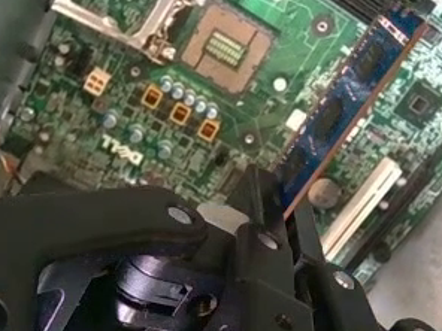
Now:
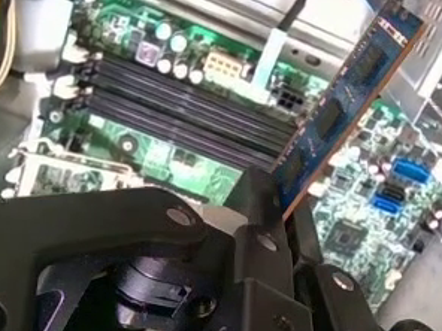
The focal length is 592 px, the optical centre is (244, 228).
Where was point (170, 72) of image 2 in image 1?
out of view
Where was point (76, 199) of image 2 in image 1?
on the gripper
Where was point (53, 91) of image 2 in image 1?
out of view
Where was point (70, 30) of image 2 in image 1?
out of view
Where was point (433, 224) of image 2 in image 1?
out of view
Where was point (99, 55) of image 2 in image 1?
out of view
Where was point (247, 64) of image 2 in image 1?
out of view
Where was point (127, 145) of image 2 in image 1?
out of view
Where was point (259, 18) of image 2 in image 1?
out of view
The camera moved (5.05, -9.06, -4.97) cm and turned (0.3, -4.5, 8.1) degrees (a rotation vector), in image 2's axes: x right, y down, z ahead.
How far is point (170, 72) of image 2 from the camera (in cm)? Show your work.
In image 1: out of view, so can't triangulate
Depth by eye ≈ 32.5 cm
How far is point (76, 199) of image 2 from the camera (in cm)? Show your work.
In image 1: it moves with the camera, so can't triangulate
Depth by eye ≈ 10.0 cm
